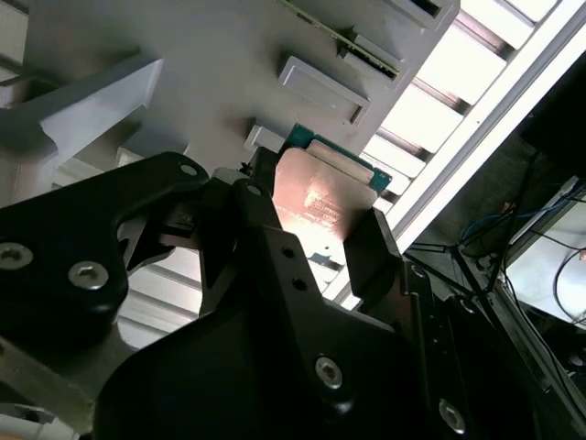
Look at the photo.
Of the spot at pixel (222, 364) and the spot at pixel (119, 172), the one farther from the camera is the spot at pixel (119, 172).
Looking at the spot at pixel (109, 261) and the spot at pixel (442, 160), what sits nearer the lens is the spot at pixel (109, 261).
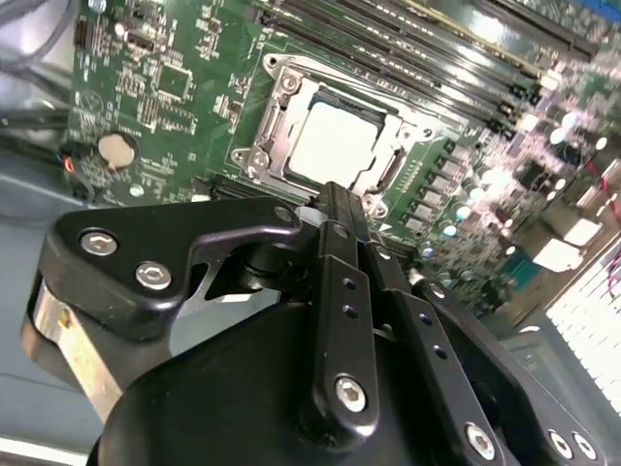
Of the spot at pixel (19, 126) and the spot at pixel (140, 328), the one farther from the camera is the spot at pixel (19, 126).
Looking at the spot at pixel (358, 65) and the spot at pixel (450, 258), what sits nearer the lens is the spot at pixel (358, 65).
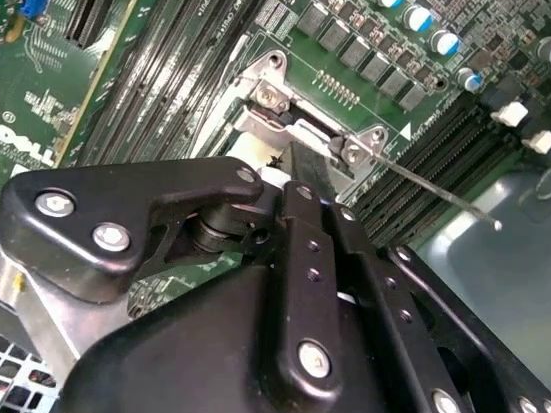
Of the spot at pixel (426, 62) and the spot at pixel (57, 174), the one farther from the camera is the spot at pixel (426, 62).
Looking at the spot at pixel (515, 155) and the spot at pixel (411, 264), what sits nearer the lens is the spot at pixel (411, 264).
